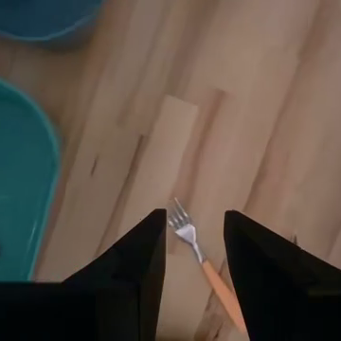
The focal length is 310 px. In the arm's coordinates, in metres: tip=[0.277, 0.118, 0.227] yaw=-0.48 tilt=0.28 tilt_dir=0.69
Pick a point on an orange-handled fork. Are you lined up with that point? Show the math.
Orange-handled fork: at (206, 264)
Spot straight below the gripper: (159, 169)
Offset right in the image ≈ 0.056 m
Offset up in the image ≈ -0.118 m
Image right, in the arm's axes = (cos(yaw), sin(yaw)) = (cos(-0.48), sin(-0.48)) = (0.887, -0.462)
Image up, in the arm's axes = (-sin(yaw), cos(yaw)) = (0.462, 0.887)
Move = offset right × image right + offset up × image up = 0.056 × (0.887, -0.462) + (-0.118) × (0.462, 0.887) = (-0.005, -0.131) m
New position = tip + move = (0.277, 0.118) + (-0.005, -0.131) = (0.272, -0.013) m
Length of the move = √((-0.005)² + (-0.131)²) = 0.131 m
Lined up (within 0.02 m)? 0.131 ≥ 0.02, so no
